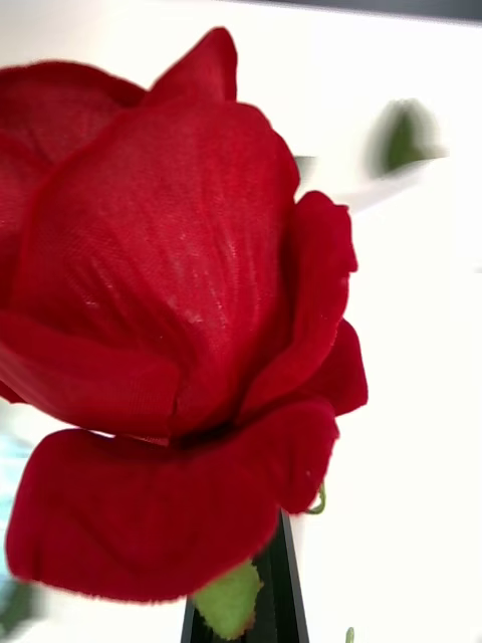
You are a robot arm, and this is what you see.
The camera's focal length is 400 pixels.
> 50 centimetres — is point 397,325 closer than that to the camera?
Yes.
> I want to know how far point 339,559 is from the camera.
30.4 centimetres.
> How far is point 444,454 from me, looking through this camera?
30.9 centimetres.
